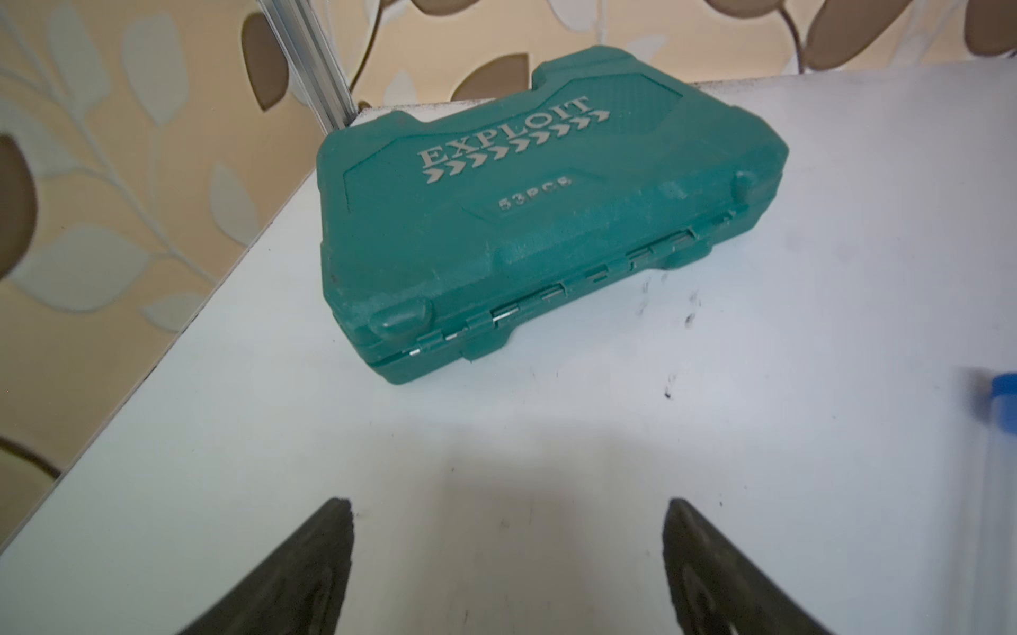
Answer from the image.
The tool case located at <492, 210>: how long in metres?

0.233 m end to end.

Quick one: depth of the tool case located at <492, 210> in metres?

About 0.173 m.

